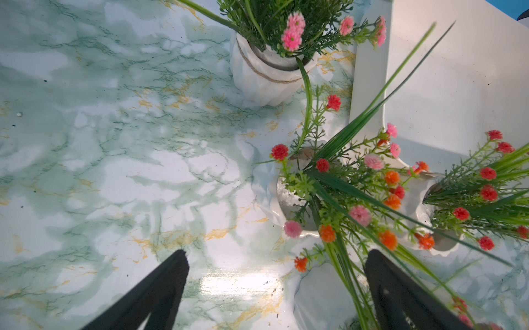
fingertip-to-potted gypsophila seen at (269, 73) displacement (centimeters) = 0 left, 7 up, 12 forward
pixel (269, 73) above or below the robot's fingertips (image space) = above
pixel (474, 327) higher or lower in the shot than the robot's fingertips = lower
